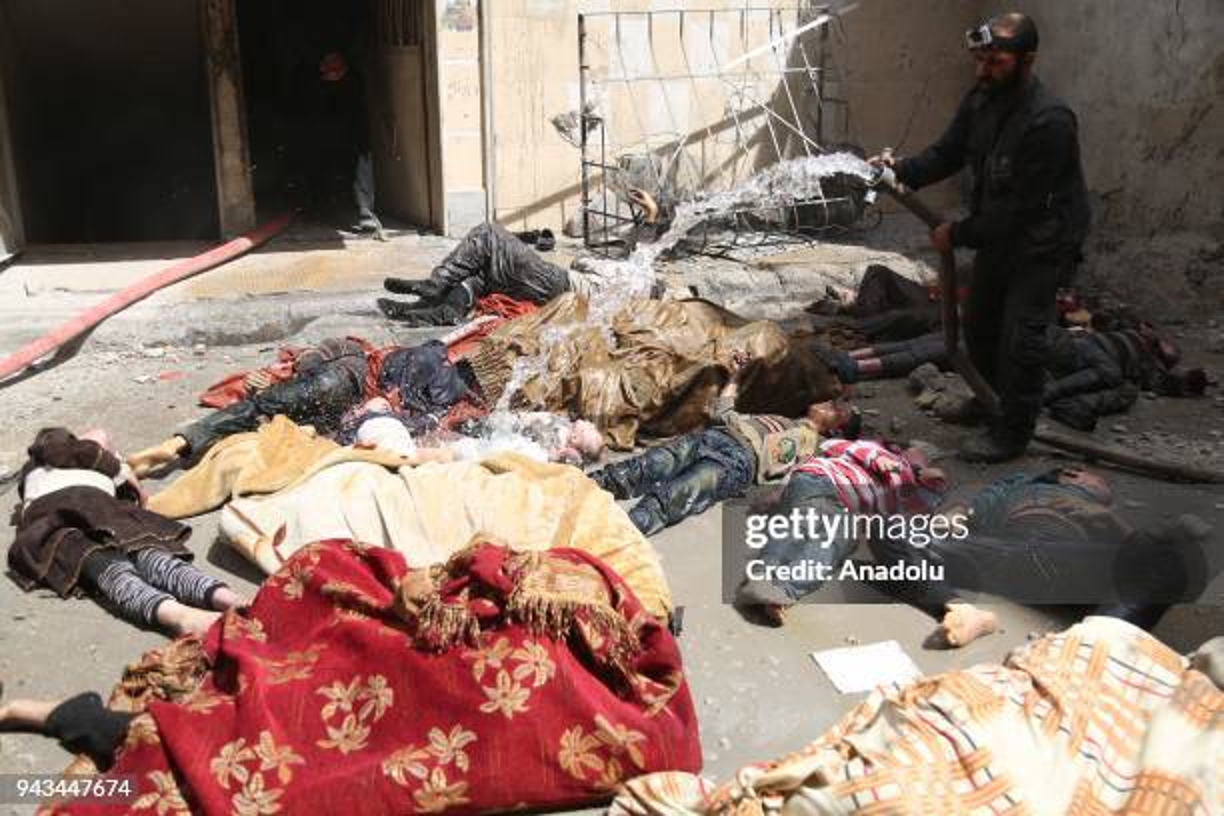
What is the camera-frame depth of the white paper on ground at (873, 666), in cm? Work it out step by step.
Edges: (811, 654), (922, 674)
True size across the line of sight ≈ 33.0 cm
Size in the image = √((922 - 811)² + (674 - 654)²) = 113 px
Focal length ≈ 1060 px
Depth = focal length · true size / size in the image = 1060 · 33.0 / 113 = 309.6 cm
